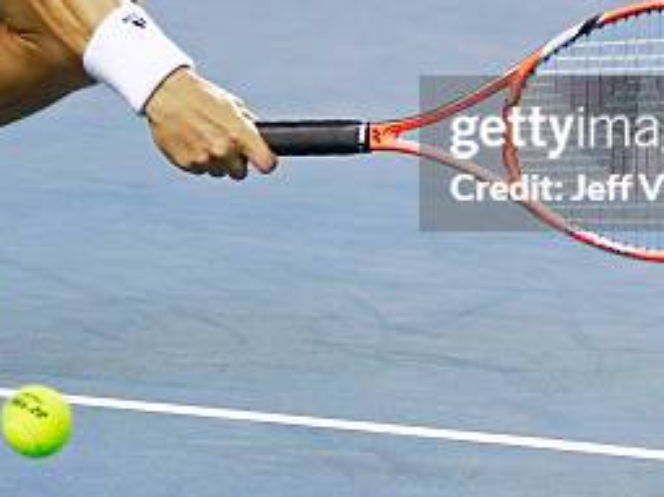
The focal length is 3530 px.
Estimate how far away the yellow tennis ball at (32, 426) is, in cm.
551.6
